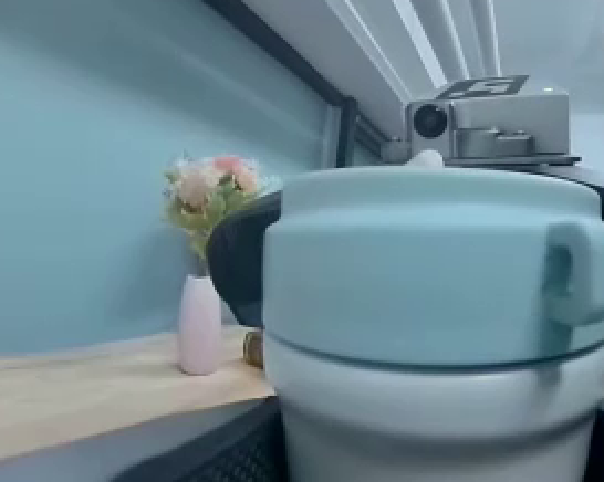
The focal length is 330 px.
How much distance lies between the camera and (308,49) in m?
1.39

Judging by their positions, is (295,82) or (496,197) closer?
(496,197)

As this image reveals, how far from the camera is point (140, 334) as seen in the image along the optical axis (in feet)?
3.25

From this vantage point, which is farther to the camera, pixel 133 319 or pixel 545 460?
pixel 133 319

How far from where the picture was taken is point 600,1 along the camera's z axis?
1.68 metres

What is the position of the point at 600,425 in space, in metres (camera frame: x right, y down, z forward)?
(0.061, 0.043, 0.048)

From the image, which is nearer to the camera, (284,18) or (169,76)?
(169,76)

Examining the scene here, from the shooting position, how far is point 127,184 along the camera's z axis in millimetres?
968

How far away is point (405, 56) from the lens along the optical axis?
1.60m

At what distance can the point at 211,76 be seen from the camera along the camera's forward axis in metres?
1.17

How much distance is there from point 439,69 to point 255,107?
3.794 feet

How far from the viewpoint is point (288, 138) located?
1.53m

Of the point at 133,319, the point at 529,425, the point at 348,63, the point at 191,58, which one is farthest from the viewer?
the point at 348,63

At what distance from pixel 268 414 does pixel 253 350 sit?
43.8cm

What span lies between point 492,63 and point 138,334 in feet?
6.45

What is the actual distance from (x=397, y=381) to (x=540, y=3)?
347.5 centimetres

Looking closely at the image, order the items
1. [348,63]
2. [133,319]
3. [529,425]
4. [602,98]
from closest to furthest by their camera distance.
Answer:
[529,425], [133,319], [348,63], [602,98]

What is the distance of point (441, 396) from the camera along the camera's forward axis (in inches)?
1.72

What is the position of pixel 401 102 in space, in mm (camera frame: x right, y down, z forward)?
(505, -768, 1703)

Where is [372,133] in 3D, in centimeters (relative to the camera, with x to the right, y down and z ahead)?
(42.0, -68.7, 205.1)

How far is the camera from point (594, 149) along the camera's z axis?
2.29 metres

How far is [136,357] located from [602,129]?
3753 millimetres

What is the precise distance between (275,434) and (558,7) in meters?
3.54
